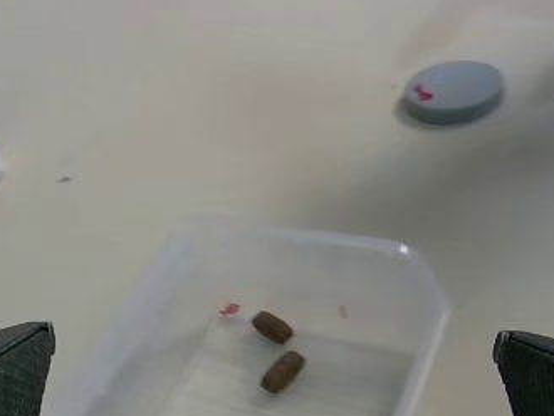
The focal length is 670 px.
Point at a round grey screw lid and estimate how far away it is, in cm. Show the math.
Position in the image: (449, 94)
Endpoints: (403, 97), (503, 87)
Size in the image = sqrt((503 - 403)^2 + (97 - 87)^2) = 100 px
Real size: about 5.0 cm
Distance = focal length * real size / size in the image = 670 * 5.0 / 100 = 33.5 cm
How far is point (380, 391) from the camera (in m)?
0.230
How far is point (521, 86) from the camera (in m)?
0.339
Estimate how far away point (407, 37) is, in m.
0.408
